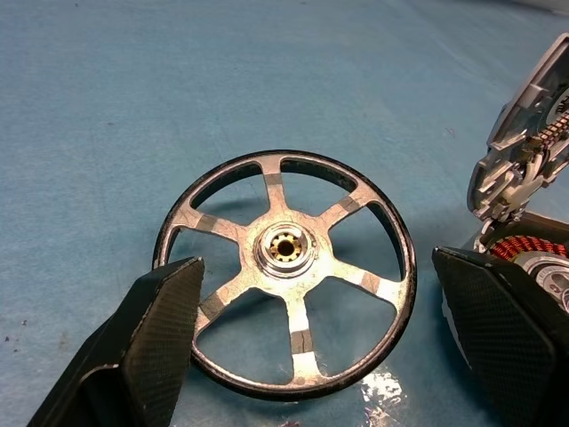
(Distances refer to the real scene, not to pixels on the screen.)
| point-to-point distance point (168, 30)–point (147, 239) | 17.5 cm |
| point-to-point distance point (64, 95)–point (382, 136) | 18.1 cm |
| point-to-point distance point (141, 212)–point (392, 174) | 13.6 cm |
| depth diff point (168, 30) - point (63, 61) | 4.9 cm |
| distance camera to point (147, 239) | 13.5 cm |
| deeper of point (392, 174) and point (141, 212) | point (392, 174) |
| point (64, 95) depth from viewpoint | 17.5 cm |
